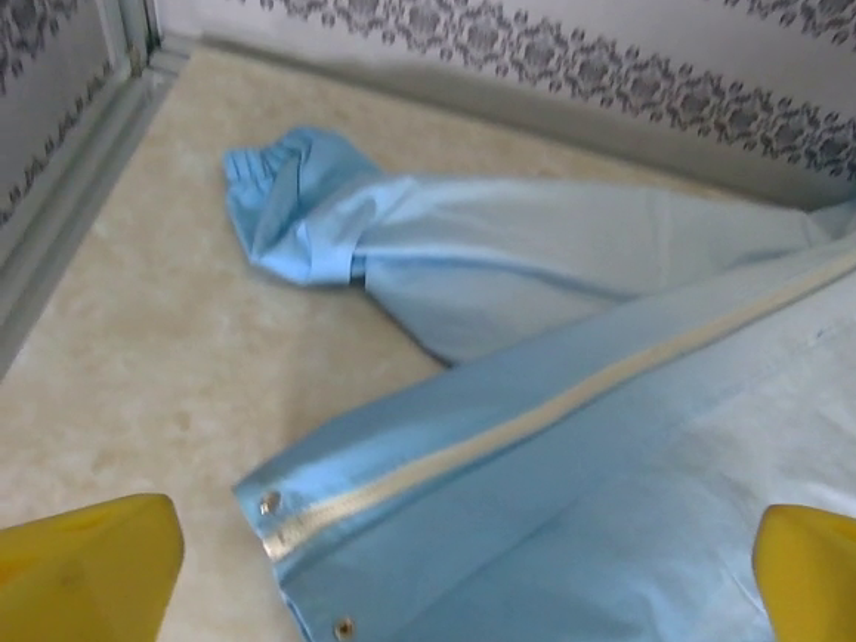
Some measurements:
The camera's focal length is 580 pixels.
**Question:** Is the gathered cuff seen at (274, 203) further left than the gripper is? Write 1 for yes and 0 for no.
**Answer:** 1

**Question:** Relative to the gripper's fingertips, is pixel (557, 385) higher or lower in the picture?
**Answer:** higher

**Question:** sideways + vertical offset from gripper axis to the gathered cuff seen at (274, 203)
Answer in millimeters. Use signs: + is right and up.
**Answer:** -147, -43

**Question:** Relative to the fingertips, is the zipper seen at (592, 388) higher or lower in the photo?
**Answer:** higher

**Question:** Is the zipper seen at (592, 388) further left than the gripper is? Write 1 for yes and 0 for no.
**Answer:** 0

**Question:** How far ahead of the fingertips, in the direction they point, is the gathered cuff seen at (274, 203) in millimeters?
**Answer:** 362

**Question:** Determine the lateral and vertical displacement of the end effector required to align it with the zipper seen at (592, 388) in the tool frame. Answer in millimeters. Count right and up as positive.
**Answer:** 87, -151

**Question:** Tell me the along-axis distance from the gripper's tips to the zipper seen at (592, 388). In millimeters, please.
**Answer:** 277

